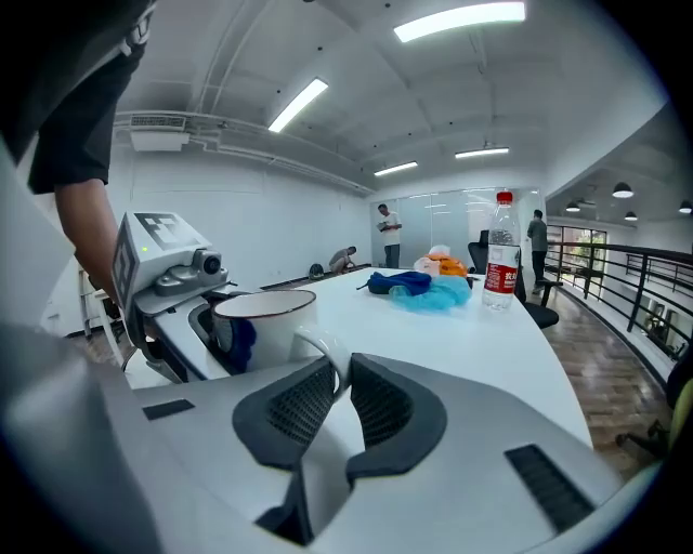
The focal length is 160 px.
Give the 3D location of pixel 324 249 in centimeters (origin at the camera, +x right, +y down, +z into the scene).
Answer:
(-56.2, -71.6, 469.1)

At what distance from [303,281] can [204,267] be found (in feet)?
13.785

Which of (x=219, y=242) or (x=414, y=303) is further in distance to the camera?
(x=219, y=242)

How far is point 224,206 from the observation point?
2792 millimetres

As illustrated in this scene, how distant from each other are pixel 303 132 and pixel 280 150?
0.825 meters

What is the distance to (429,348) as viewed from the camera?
0.187 meters

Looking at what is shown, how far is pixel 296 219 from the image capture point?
3977 mm

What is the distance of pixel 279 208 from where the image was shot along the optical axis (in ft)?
11.960

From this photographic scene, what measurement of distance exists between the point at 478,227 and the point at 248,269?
19.062ft

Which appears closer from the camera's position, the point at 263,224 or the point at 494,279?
the point at 494,279

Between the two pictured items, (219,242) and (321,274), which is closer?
(219,242)

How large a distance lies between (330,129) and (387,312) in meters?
4.561

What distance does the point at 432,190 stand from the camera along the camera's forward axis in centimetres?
423.4

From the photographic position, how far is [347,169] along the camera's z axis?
4498 mm

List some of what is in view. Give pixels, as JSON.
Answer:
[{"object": "cup", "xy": [263, 325]}]

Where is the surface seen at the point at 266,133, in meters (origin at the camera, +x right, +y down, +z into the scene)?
(-1.619, -2.970, 2.633)

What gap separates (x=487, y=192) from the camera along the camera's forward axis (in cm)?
324.0

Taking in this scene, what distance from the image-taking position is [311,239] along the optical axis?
4359mm
